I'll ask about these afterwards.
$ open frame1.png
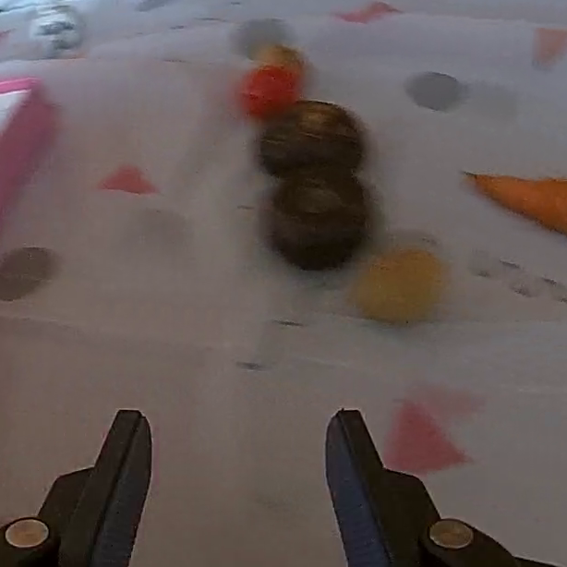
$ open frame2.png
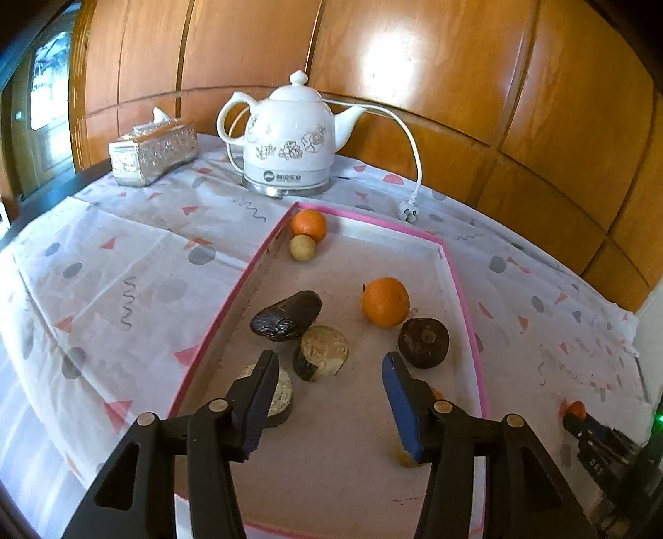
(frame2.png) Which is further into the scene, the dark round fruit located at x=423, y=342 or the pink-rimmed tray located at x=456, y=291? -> The pink-rimmed tray.
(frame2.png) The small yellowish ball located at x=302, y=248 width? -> ~2.6 centimeters.
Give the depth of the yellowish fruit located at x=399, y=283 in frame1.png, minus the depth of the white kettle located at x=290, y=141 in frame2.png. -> -12.5 centimeters.
